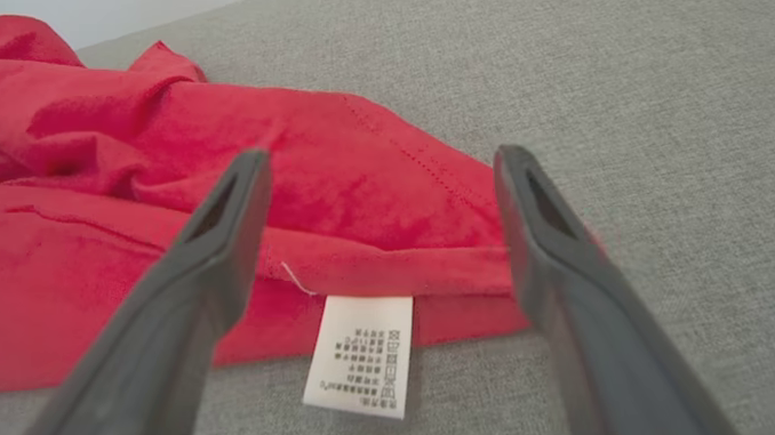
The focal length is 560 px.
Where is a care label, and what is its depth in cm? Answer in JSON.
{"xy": [360, 357], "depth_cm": 16.1}
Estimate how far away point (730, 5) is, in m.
0.26
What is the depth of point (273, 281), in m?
0.18
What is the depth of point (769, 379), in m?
0.14
